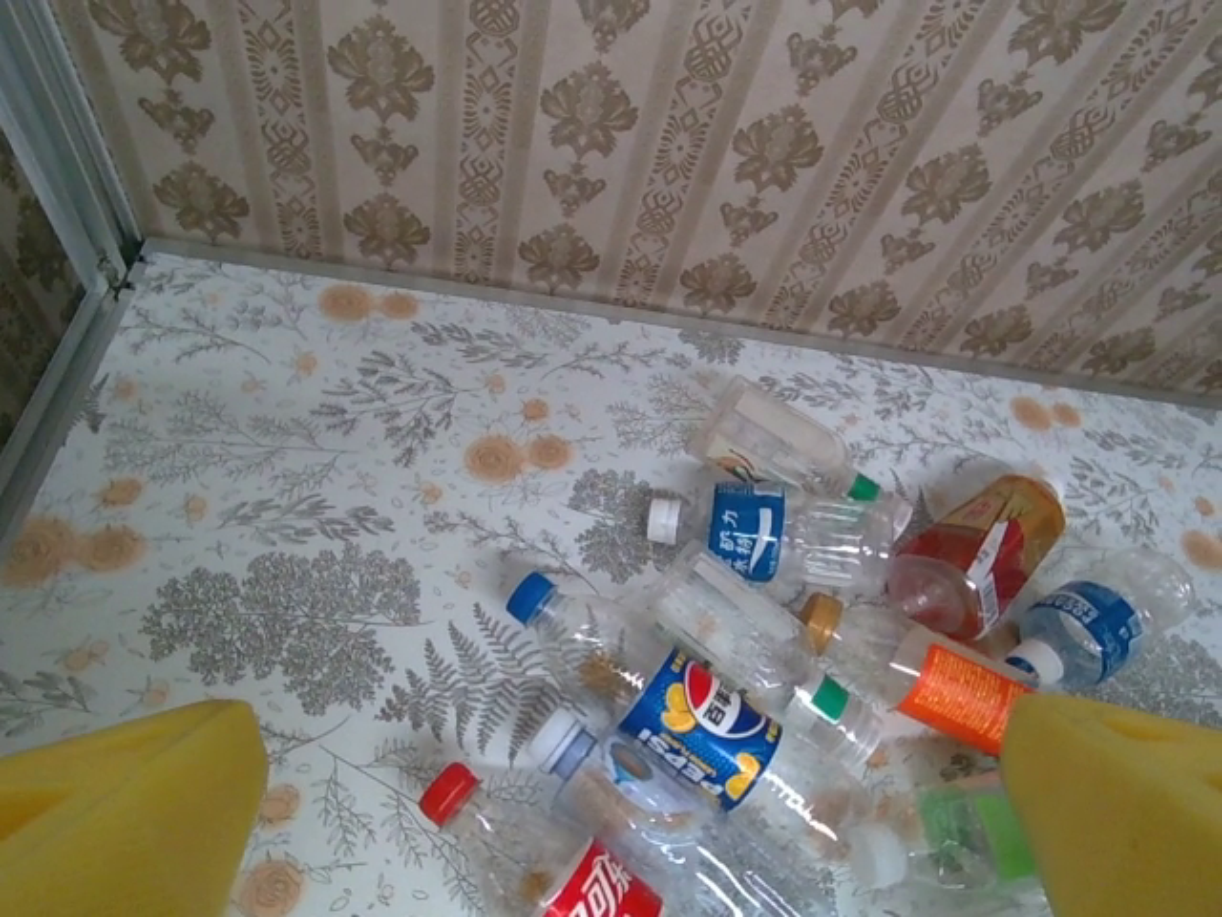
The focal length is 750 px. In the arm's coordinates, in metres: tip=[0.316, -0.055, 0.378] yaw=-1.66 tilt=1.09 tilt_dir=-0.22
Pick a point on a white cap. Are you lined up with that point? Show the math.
White cap: pixel (875, 849)
Going straight down, the gripper lands: below the image
Offset right in the image ≈ 0.219 m
Offset up in the image ≈ 0.034 m
Image right, in the arm's axes = (cos(yaw), sin(yaw)) = (cos(-1.66), sin(-1.66)) = (-0.089, -0.996)
Image up, in the arm's axes = (-sin(yaw), cos(yaw)) = (0.996, -0.089)
Move = offset right × image right + offset up × image up = 0.219 × (-0.089, -0.996) + 0.034 × (0.996, -0.089) = (0.014, -0.221) m
New position = tip + move = (0.316, -0.055) + (0.014, -0.221) = (0.330, -0.276) m
Length of the move = √(0.014² + (-0.221)²) = 0.221 m
Lined up (within 0.02 m)? 0.221 ≥ 0.02, so no
